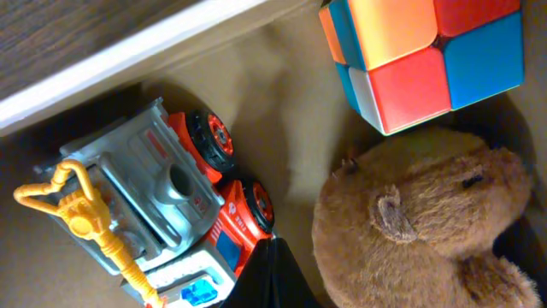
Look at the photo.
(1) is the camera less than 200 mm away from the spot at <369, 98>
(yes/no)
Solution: yes
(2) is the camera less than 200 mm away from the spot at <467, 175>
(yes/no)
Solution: yes
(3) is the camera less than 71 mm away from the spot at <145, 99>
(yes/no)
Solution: no
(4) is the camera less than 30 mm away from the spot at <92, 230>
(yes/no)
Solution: no
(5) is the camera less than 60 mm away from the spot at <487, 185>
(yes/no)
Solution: no
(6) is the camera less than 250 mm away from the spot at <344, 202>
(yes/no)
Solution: yes
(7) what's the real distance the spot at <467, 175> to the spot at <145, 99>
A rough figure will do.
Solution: It comes to 150 mm.
